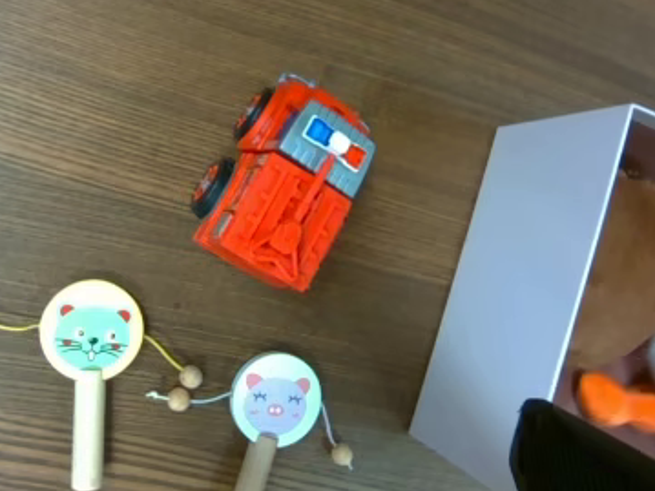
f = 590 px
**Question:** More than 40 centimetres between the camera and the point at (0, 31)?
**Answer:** no

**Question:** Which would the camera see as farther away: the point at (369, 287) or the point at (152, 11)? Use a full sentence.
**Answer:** Between the point at (369, 287) and the point at (152, 11), the more distant from the lens is the point at (369, 287).

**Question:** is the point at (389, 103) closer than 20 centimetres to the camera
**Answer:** no

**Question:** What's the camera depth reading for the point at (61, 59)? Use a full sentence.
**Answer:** The depth of the point at (61, 59) is 27 centimetres.

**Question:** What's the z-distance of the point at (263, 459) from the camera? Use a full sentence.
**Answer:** The range from the camera to the point at (263, 459) is 31 centimetres.

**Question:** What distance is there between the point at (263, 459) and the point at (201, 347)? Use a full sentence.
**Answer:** The 3D distance between the point at (263, 459) and the point at (201, 347) comes to 7 centimetres.

